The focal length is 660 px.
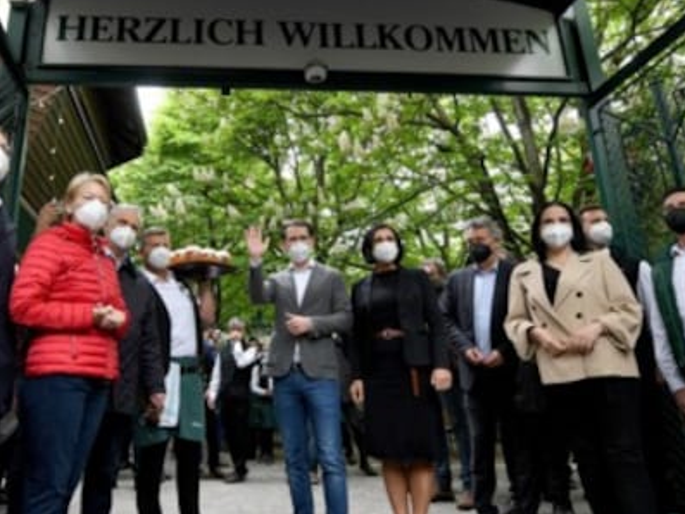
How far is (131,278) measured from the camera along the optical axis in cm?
439

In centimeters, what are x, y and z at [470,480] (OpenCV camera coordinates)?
(124, 226, 724)

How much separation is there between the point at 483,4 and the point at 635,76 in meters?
1.29

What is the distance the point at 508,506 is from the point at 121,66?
5632 millimetres

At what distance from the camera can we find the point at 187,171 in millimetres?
16926

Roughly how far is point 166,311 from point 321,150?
10419 millimetres

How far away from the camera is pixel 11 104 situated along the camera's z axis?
14.8ft

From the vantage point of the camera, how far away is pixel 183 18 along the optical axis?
495 cm

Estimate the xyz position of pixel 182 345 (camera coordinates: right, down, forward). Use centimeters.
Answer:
(-125, 69, 503)

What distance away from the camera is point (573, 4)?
18.7 feet

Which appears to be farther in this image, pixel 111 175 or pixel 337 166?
pixel 111 175

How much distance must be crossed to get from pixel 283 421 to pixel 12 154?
9.55 ft

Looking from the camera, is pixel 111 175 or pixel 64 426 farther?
pixel 111 175

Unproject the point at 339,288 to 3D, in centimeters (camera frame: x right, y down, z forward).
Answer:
(-5, 23, 506)

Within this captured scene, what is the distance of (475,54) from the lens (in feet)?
17.9

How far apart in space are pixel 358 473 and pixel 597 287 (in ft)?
24.3

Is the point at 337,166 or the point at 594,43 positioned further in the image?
the point at 337,166

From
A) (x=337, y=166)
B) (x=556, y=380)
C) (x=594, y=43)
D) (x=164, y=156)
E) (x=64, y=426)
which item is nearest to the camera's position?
(x=64, y=426)

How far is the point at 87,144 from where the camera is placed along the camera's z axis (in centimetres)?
1372

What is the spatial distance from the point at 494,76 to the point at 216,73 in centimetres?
222

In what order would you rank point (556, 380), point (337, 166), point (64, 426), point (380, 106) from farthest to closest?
point (337, 166) → point (380, 106) → point (556, 380) → point (64, 426)

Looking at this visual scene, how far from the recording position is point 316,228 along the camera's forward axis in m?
15.4

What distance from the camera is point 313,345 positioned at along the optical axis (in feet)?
15.8
